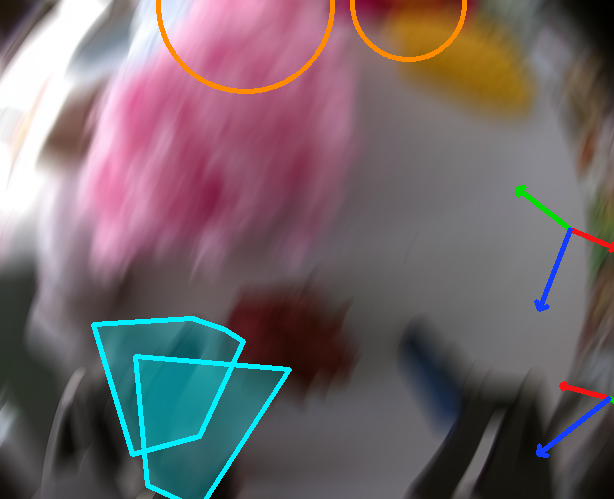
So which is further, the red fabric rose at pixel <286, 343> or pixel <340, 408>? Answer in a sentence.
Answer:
That's pixel <340, 408>.
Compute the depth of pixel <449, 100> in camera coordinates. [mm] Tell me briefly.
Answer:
Maybe 97 millimeters.
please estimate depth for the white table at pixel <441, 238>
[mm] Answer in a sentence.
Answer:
It's about 103 millimeters away.
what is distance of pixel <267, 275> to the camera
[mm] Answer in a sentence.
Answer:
It's 109 millimeters away.
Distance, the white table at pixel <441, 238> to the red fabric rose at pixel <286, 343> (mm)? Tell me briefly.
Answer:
Roughly 89 millimeters.
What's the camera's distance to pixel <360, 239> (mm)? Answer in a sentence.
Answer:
The depth is 106 millimeters.
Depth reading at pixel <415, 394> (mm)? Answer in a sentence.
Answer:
It's roughly 107 millimeters from the lens.
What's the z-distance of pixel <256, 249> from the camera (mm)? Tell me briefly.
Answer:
Around 109 millimeters.
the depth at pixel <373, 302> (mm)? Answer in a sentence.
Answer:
The camera is 107 millimeters from pixel <373, 302>.
